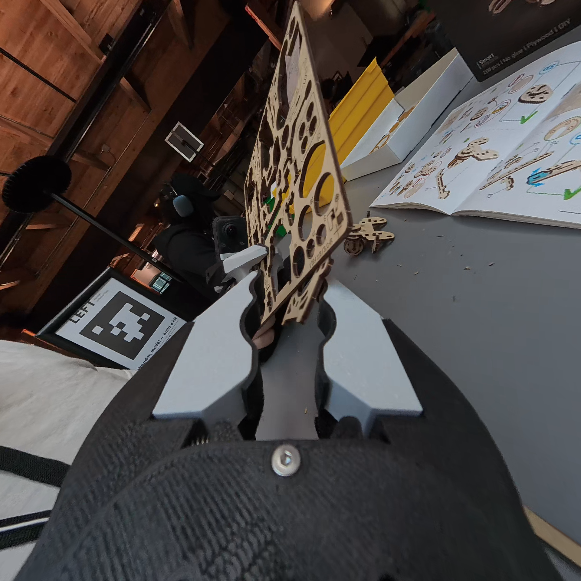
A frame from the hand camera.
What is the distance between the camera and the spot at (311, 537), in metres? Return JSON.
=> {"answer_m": 0.041}
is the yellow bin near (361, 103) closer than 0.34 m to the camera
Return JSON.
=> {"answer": false}
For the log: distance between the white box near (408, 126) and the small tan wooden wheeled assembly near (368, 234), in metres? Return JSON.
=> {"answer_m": 0.188}
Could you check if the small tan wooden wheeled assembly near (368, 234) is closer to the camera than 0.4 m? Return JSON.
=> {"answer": true}
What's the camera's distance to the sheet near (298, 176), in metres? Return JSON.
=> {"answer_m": 0.141}
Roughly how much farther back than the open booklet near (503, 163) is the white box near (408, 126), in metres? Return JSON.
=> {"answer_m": 0.145}
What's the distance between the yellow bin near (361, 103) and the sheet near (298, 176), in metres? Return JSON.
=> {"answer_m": 0.486}
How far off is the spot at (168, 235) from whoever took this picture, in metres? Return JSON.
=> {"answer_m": 1.216}
